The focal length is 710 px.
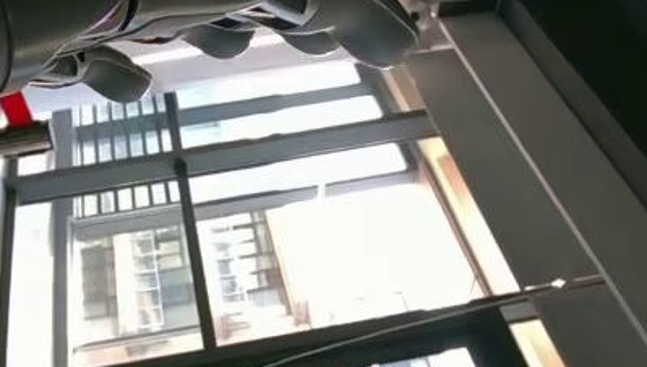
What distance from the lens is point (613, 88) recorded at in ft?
9.28

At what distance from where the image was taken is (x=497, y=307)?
2.79 m

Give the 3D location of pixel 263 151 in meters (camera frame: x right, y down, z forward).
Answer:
(-0.277, -0.137, 3.116)

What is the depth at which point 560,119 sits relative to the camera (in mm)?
2987

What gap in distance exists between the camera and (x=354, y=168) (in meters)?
3.25

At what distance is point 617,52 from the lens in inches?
115.12

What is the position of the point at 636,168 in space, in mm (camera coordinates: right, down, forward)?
(1124, -48, 2739)

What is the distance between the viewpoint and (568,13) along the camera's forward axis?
304.2 cm

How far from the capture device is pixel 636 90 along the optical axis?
2821mm

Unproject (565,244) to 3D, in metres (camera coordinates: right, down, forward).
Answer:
(0.908, 0.239, 2.812)

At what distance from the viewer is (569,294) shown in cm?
277.7

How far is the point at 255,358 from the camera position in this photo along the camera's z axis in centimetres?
269.5
